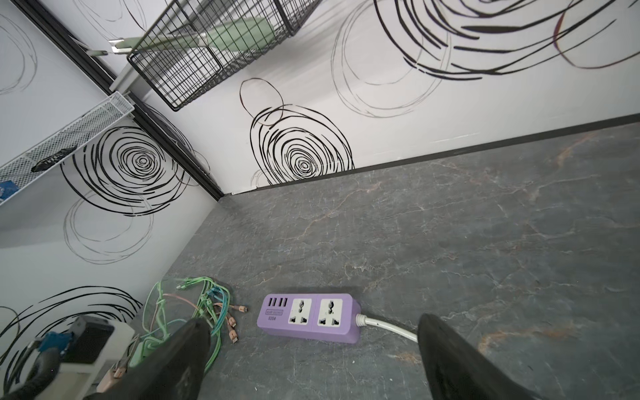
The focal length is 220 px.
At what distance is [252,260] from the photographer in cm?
51.0

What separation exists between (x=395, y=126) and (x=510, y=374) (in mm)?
392

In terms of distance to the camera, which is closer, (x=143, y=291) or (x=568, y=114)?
(x=568, y=114)

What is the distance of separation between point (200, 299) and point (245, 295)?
0.451 feet

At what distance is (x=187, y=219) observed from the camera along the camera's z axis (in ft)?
2.627

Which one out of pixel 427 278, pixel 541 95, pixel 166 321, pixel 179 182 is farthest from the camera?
pixel 179 182

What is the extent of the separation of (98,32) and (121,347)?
717 mm

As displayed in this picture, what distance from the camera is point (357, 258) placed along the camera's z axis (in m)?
0.374

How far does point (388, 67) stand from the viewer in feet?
1.311

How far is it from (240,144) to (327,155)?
286mm

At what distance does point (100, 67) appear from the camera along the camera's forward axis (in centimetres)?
63.0

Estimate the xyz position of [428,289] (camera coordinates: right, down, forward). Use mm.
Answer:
(150, 111, 290)

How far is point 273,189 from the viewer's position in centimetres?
67.8

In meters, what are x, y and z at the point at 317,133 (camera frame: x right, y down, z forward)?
(0.011, -0.150, 0.557)

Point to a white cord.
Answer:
[387,327]

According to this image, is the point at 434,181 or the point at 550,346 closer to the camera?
the point at 550,346

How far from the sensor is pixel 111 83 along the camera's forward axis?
0.646m

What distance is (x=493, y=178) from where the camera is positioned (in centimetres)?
34.4
